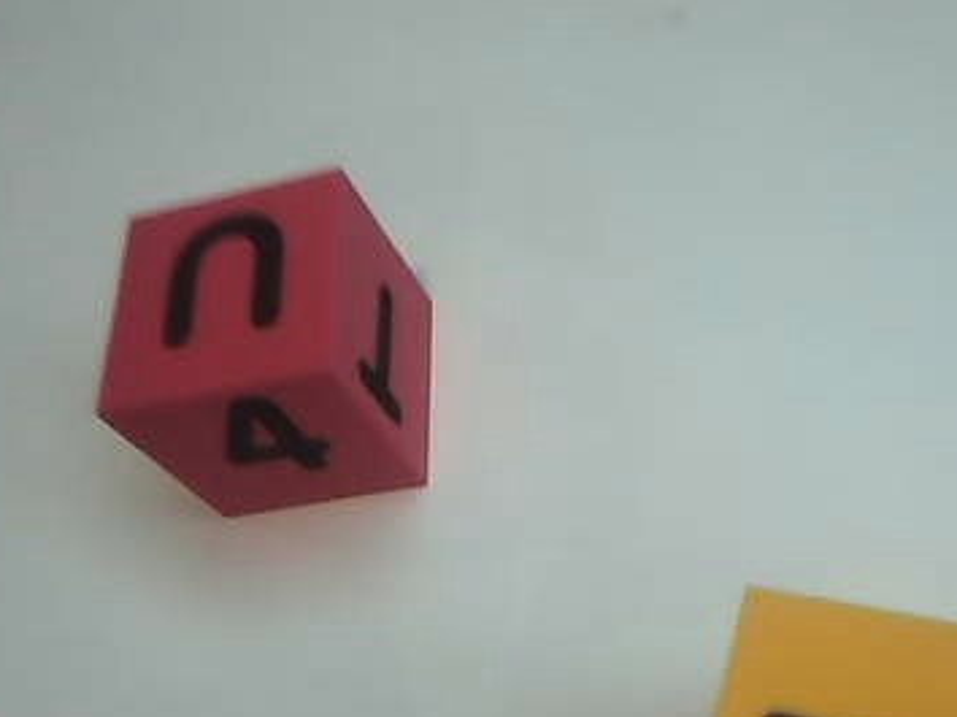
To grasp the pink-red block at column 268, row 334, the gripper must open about 3.0 inches.
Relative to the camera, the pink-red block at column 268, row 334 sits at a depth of 9.5 inches.
